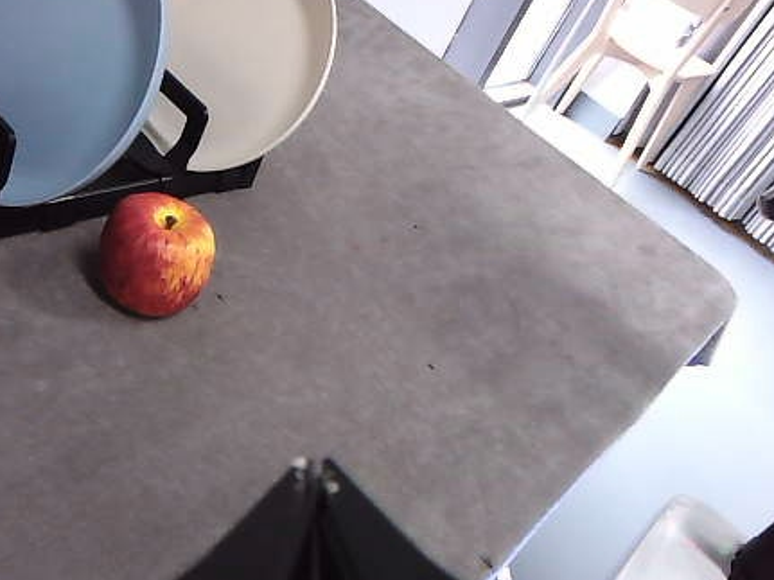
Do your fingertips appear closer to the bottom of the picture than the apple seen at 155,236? yes
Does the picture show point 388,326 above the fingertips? yes
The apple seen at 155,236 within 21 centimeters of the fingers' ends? no
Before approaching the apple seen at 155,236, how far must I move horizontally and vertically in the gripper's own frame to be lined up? left: 9.5 centimeters; down: 5.0 centimeters
